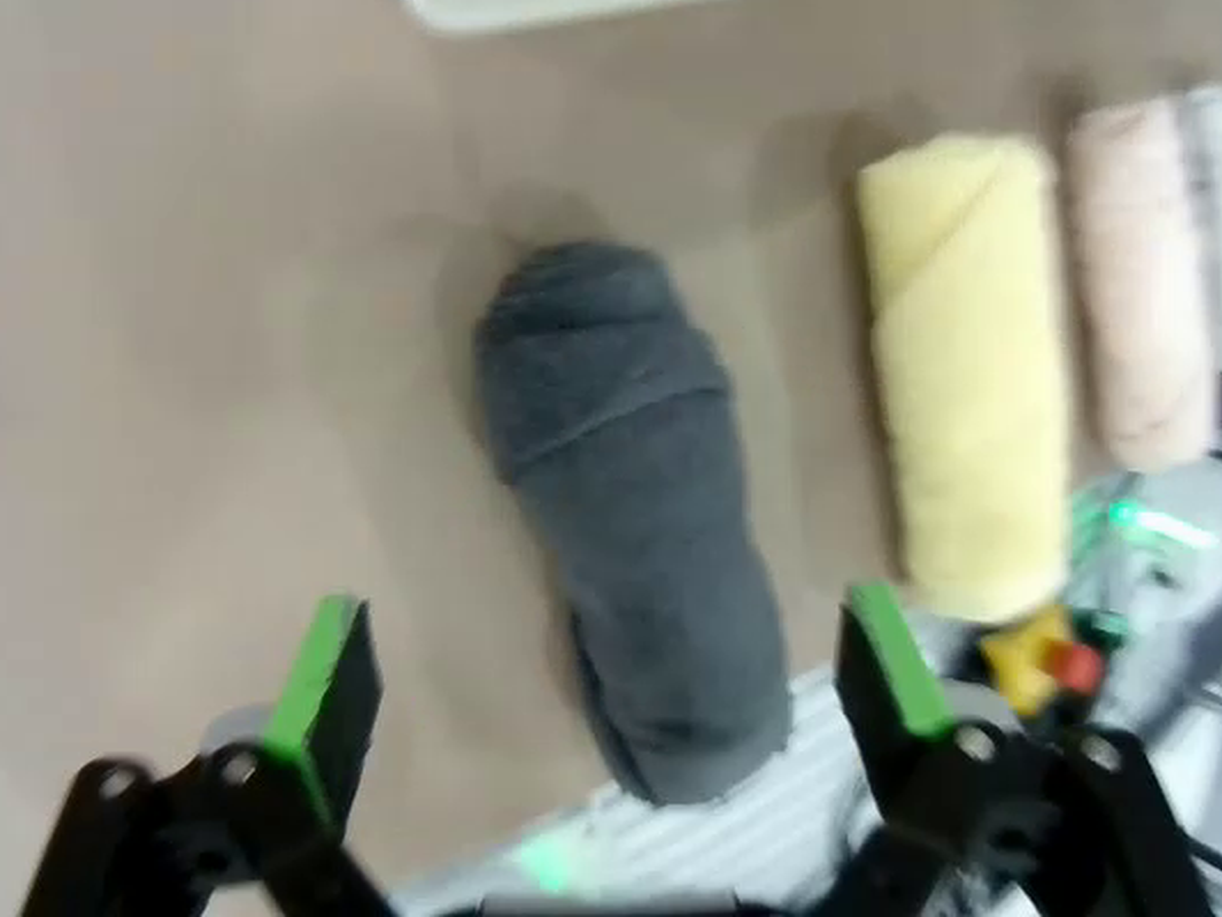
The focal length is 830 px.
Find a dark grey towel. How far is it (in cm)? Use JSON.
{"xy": [607, 401], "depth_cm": 24.0}
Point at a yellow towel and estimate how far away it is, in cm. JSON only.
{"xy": [954, 210], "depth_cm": 30.8}
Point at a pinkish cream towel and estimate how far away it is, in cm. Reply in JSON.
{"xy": [1138, 237], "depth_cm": 37.8}
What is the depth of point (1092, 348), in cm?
44.3
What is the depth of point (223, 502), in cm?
25.9
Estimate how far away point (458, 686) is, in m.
0.301
